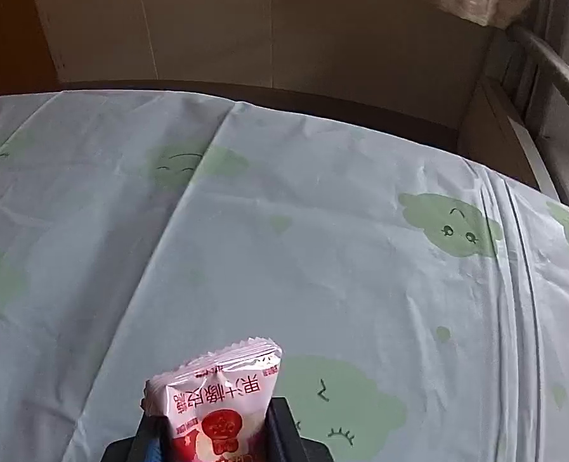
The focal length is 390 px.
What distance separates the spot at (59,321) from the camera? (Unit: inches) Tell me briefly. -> That's 5.9 in.
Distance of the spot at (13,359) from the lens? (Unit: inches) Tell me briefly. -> About 5.3 in.
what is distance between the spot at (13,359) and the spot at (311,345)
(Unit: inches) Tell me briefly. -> Around 5.2 in.
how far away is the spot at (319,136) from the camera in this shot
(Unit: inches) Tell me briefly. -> That's 9.8 in.
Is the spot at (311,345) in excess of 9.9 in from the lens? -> No.
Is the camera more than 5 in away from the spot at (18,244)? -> Yes.
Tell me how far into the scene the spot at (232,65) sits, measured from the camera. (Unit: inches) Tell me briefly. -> Roughly 45.1 in from the viewpoint.
